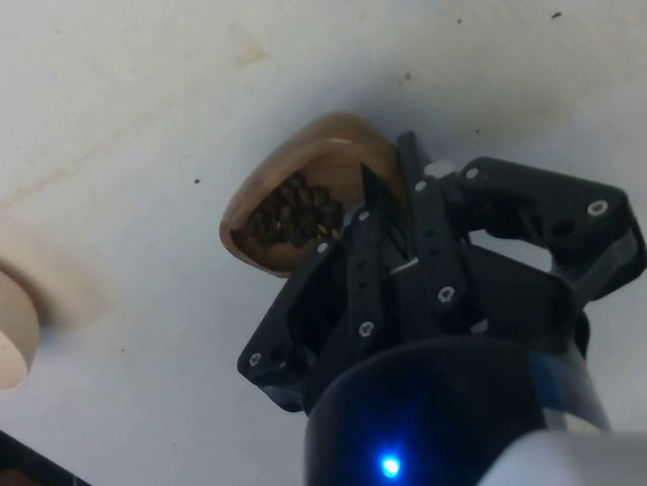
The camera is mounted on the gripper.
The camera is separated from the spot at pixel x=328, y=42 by 11 inches.
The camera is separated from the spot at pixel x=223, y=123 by 13 inches.
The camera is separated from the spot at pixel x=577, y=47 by 11 inches.
